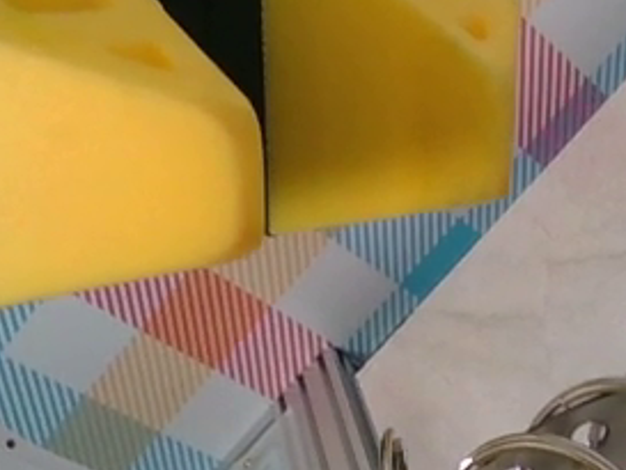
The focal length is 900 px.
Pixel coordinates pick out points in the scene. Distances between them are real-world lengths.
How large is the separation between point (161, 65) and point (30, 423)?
82.9 cm

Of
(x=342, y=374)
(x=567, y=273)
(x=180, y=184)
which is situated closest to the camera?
(x=180, y=184)

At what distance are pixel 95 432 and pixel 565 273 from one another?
47.3cm

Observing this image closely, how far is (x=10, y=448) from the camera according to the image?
49.9 centimetres

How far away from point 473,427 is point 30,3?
0.611m

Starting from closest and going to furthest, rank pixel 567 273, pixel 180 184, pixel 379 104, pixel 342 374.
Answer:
pixel 180 184
pixel 379 104
pixel 567 273
pixel 342 374

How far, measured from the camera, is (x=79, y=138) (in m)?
0.083

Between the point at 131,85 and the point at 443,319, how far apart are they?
2.278ft

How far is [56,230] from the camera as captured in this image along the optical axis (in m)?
0.087

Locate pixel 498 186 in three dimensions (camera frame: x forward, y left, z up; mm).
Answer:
(103, -21, 6)

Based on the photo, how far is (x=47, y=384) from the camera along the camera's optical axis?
2.755 feet

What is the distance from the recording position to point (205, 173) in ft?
0.269

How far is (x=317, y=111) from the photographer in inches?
5.21

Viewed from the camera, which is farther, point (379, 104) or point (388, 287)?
point (388, 287)

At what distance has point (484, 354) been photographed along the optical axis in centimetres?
69.3

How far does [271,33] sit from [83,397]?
0.766 metres

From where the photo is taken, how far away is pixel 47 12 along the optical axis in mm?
89

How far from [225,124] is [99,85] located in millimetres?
12

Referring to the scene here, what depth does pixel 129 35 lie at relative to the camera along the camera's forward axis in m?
0.088

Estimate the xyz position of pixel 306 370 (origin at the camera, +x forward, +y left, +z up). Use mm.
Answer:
(891, 5, -132)

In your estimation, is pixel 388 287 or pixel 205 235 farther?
pixel 388 287

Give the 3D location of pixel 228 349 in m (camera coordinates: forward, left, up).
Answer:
(0.866, 0.079, -0.108)

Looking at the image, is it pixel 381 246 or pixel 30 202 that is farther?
pixel 381 246
